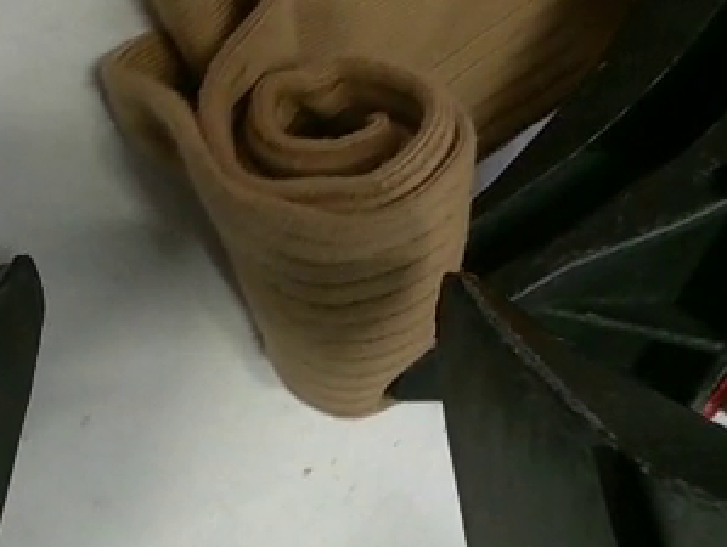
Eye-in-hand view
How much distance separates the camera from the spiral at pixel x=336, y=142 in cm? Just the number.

15.2

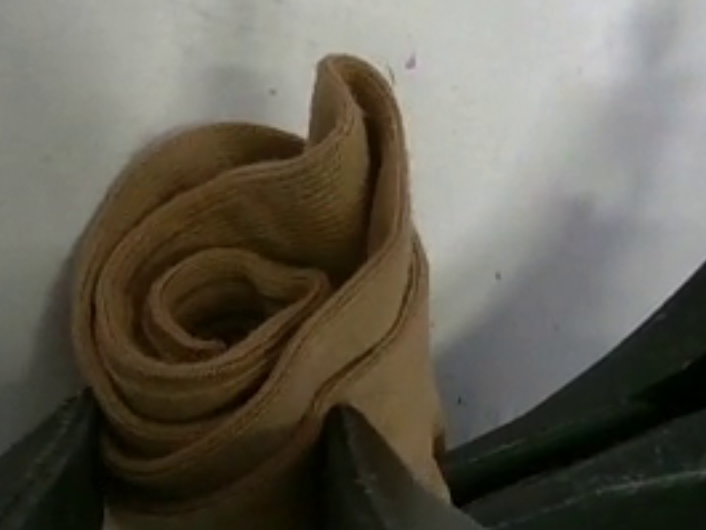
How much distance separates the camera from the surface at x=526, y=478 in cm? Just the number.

19.5

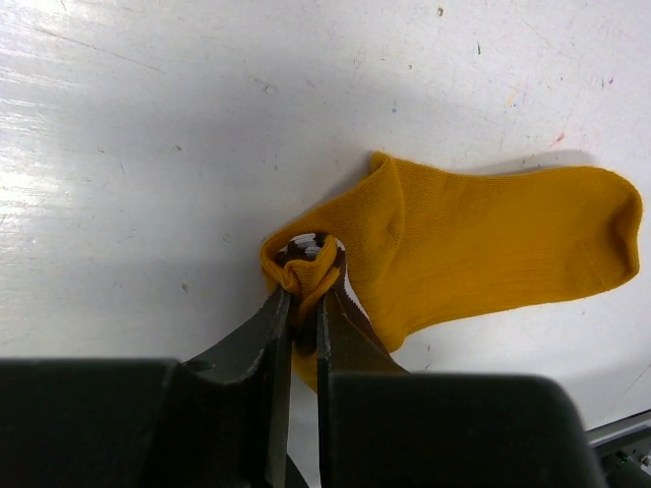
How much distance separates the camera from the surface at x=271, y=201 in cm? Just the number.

15.0

